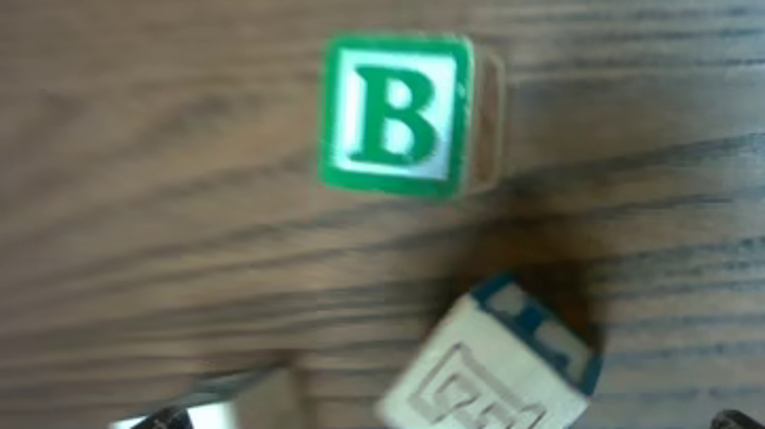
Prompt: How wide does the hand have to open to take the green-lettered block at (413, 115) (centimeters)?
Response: 3.5 centimeters.

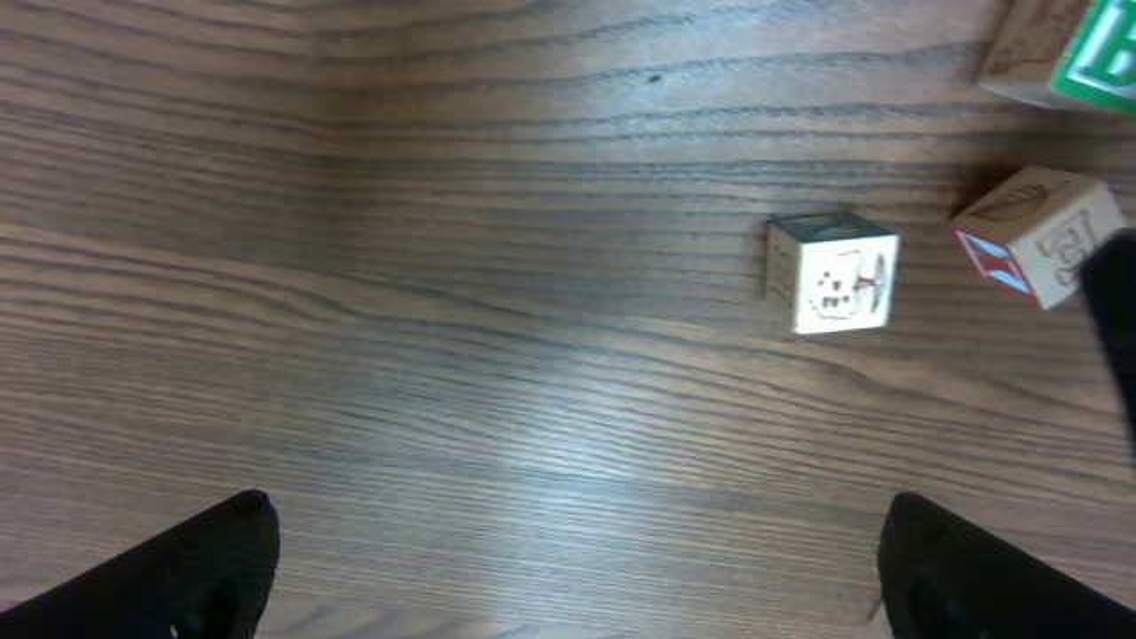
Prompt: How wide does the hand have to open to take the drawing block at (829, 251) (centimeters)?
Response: 3.8 centimeters.

